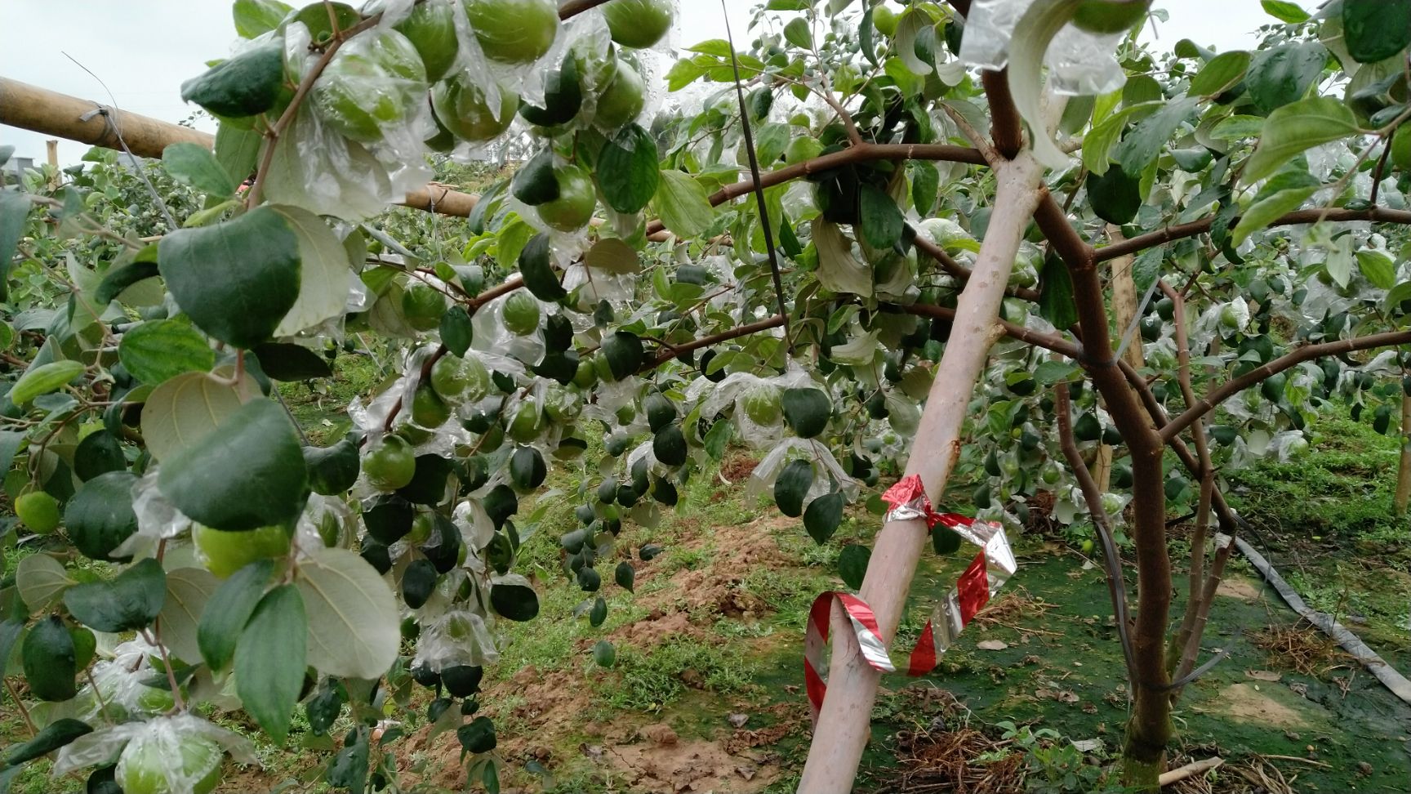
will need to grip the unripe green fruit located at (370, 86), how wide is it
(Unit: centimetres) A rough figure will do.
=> Just about 5 centimeters.
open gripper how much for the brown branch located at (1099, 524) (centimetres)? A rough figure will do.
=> roughly 3 centimeters
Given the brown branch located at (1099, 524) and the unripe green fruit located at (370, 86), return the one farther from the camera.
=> The farther one is the brown branch.
